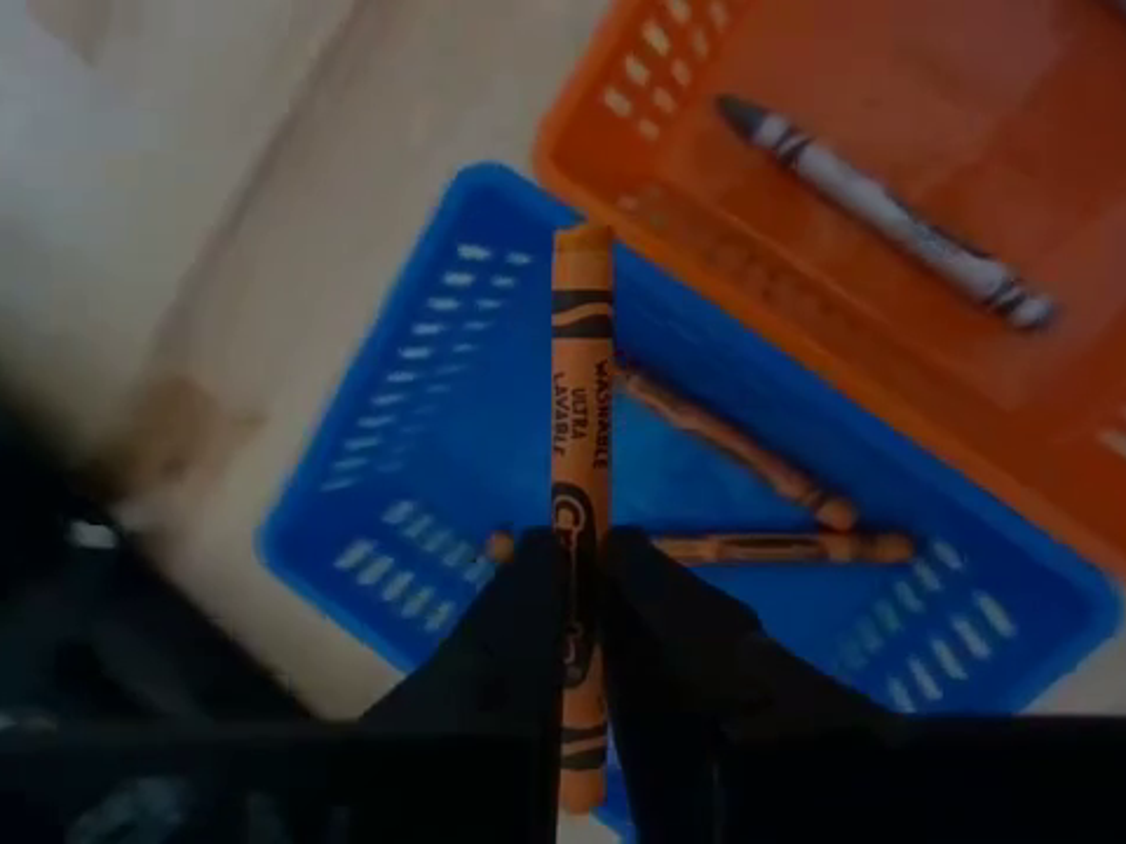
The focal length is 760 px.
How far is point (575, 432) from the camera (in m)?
0.102
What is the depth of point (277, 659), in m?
0.283
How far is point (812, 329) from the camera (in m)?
0.162
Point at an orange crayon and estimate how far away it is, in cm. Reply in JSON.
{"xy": [580, 423], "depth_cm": 10.2}
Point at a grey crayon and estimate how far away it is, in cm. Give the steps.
Position in the image: (890, 212)
Opposite edges: (719, 100), (1047, 322)
Size in the image = √((1047 − 719)² + (322 − 100)²) = 396 px
Physical size ≈ 9.5 cm
Depth = focal length × physical size / size in the image = 760 × 9.5 / 396 = 18.2 cm
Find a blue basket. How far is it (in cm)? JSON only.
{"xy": [444, 446], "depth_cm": 23.8}
